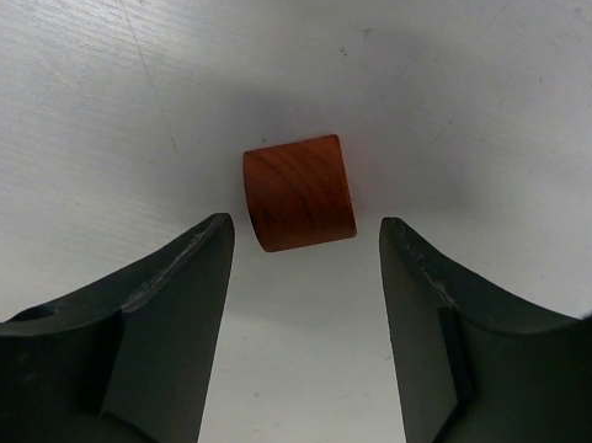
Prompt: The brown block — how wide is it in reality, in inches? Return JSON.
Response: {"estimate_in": 1.2}

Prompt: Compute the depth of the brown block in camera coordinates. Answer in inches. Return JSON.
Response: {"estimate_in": 5.6}

